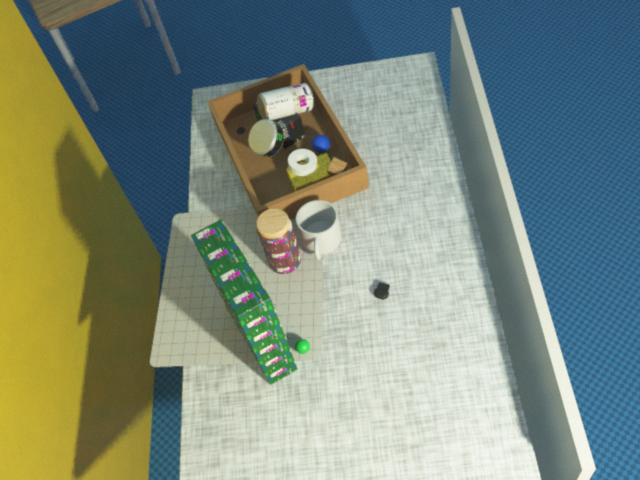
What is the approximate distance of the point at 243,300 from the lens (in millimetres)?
1197

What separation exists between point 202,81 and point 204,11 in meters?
0.464

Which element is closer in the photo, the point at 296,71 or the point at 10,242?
the point at 10,242

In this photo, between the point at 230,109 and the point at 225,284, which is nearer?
the point at 225,284

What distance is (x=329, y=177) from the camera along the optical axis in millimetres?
1649

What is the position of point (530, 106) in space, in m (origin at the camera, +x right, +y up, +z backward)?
(0.799, 0.507, -2.742)

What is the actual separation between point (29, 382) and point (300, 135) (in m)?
0.822

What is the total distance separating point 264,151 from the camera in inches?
65.65

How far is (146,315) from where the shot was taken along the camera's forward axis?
232.2 cm

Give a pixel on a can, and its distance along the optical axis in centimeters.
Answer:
[285,101], 168.3 centimeters

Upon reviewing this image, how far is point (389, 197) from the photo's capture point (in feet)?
5.369

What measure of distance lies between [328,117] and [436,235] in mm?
399

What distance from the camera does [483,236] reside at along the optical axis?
1.787 metres

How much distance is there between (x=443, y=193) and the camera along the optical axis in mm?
1623

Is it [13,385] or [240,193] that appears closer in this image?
[13,385]

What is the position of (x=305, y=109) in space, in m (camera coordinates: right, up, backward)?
(-0.034, 0.310, -1.718)

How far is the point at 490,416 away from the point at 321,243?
492mm

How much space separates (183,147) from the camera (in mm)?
2862
